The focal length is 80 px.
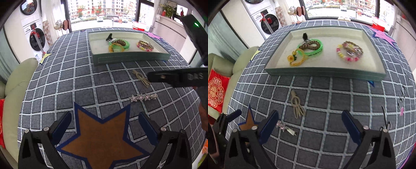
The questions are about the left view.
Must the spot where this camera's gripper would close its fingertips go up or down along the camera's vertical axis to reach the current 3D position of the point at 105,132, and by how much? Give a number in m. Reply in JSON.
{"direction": "down", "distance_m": 0.035}

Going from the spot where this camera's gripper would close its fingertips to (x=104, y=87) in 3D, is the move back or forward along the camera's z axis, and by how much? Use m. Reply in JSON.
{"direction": "forward", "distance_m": 0.032}

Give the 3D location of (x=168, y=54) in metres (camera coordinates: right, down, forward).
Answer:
(0.233, -0.124, 0.203)

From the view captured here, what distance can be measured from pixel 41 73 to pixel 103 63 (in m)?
0.20

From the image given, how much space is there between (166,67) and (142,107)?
0.19 metres

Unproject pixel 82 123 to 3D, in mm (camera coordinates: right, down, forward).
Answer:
(-38, 58, 123)

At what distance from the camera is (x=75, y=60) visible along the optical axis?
21.6 cm

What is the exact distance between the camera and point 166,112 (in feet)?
0.41

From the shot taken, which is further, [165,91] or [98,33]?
[98,33]

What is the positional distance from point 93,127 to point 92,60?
16.9 cm

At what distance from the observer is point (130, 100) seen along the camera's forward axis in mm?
146

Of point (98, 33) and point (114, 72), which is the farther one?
point (98, 33)

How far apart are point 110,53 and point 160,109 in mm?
166

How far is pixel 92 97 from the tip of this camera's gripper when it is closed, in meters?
0.03

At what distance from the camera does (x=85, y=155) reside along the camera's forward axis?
9.2 cm

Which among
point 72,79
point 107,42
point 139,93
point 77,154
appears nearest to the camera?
point 77,154

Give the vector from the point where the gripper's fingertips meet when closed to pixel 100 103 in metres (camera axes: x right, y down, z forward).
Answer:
(-0.008, -0.009, 0.013)

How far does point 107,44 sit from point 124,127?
269 millimetres

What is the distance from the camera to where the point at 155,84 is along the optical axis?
16.6 cm

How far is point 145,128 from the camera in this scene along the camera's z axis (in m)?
0.08

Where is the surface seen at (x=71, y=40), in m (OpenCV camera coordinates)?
(-0.163, -0.237, 0.319)

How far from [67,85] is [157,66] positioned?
25.7 cm

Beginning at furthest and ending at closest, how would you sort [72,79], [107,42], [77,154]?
1. [107,42]
2. [72,79]
3. [77,154]

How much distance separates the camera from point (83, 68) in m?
0.20

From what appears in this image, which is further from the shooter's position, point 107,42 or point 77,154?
point 107,42

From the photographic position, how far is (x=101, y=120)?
127 mm

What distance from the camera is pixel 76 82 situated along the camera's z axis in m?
0.17
